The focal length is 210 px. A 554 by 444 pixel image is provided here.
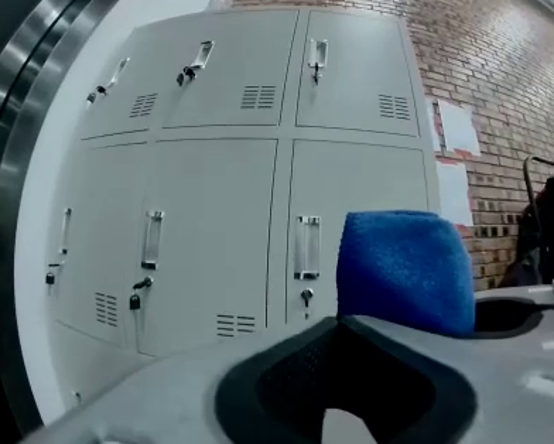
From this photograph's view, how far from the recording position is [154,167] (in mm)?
430

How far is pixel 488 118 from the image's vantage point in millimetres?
712

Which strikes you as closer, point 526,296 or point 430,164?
point 526,296

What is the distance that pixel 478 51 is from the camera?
2.569 feet

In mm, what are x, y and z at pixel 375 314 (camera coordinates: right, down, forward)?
(49, 49, 97)

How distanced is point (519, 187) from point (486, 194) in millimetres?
278

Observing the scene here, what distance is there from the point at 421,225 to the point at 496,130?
4.342 ft

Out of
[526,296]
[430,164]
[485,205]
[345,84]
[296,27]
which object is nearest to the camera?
[526,296]

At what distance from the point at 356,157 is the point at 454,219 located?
2.193ft

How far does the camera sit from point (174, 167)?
422 mm

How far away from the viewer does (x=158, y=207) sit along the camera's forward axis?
41.3 cm

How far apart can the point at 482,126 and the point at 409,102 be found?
862mm

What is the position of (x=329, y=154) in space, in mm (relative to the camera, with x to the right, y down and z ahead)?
(94, -126, 377)

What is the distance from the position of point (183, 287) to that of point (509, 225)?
1271mm

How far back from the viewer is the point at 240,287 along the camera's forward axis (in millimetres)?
363

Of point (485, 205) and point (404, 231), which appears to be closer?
point (404, 231)

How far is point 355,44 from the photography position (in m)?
0.418

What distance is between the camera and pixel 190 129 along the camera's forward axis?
0.433m

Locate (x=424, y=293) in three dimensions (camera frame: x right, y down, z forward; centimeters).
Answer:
(7.0, 3.7, 8.5)

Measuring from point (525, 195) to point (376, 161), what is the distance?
1102 millimetres

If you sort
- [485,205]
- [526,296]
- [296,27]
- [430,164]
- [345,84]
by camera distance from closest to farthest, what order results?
[526,296] → [430,164] → [345,84] → [296,27] → [485,205]

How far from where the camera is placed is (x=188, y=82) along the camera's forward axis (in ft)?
1.511

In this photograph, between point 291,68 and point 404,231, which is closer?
point 404,231
